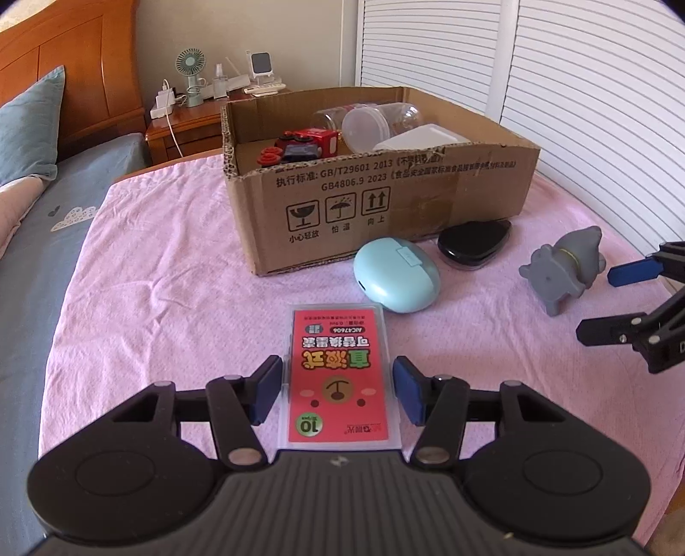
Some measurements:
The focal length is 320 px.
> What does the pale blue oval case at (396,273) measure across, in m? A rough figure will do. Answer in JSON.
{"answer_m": 0.06}
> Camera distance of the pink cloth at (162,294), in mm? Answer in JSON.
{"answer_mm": 200}
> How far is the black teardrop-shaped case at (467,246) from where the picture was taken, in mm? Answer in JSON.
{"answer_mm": 223}
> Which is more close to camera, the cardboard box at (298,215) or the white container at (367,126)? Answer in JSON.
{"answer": "cardboard box"}
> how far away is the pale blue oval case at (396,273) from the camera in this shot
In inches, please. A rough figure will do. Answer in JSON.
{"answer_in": 7}
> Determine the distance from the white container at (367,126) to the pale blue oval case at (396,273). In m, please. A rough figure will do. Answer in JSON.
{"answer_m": 0.18}
